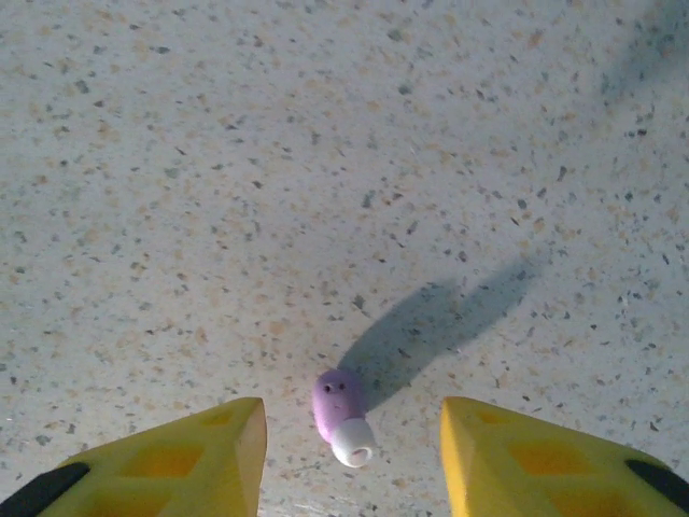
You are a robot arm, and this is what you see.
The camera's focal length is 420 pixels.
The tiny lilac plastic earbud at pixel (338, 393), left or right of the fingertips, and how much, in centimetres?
About 0.4 centimetres left.
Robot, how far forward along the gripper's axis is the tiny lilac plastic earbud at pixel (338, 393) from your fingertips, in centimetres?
Something like 2.6 centimetres.
